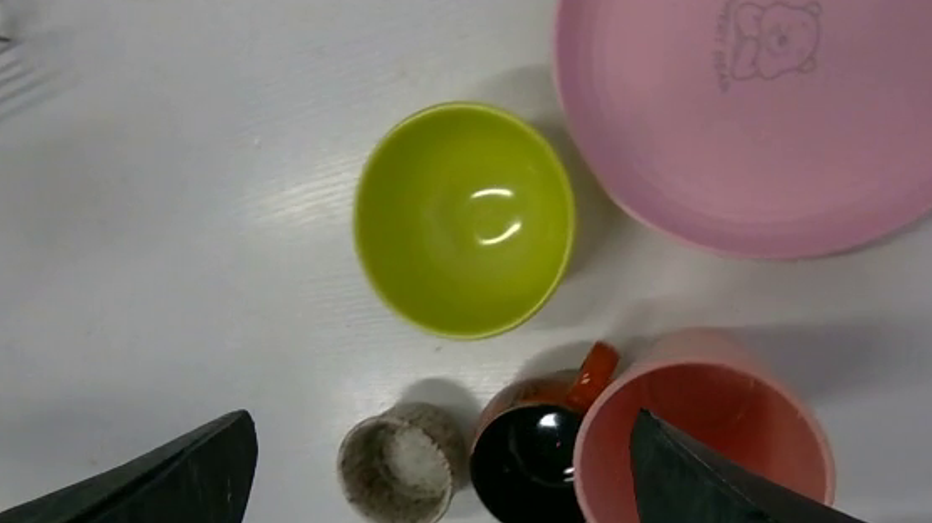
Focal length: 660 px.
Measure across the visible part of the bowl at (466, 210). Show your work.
Real size ≈ 10.9 cm
Edges: (464, 103), (464, 337)
Apparent size = 337 − 103 = 234 px
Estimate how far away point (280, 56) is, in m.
0.386
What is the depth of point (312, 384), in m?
0.427
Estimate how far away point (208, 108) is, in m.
0.409
